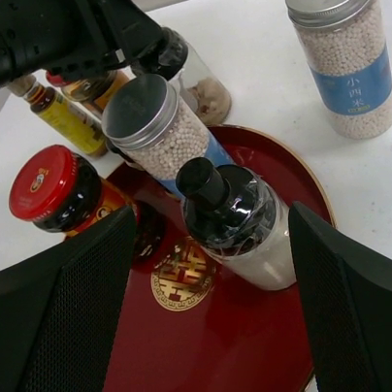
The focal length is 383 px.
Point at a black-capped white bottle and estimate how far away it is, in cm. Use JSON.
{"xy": [237, 227], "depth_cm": 22.7}
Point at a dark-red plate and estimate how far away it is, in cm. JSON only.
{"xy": [232, 353], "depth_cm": 30.3}
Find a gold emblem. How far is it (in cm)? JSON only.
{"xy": [178, 281], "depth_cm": 35.6}
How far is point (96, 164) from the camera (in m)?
0.502
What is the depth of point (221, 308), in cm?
32.5
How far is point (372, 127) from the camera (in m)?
0.331
